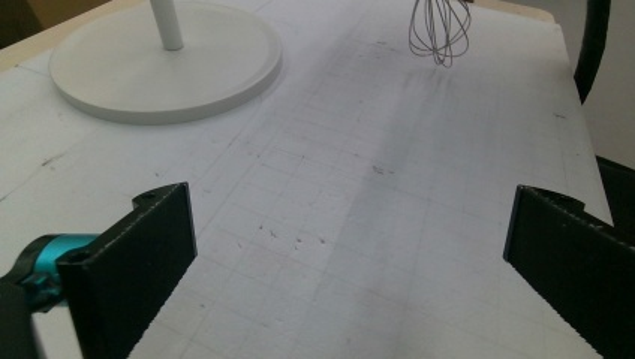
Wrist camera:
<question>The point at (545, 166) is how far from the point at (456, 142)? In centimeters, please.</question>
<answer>About 7.2 cm apart.</answer>
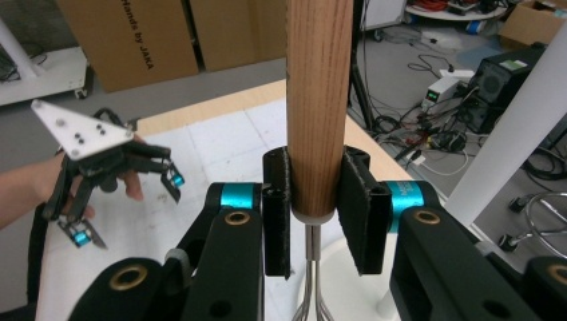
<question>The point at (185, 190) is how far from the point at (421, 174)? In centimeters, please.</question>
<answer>About 118.1 cm apart.</answer>
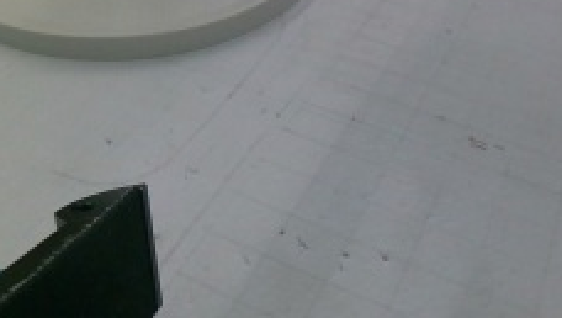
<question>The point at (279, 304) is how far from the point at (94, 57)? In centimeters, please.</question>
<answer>About 15.7 cm apart.</answer>
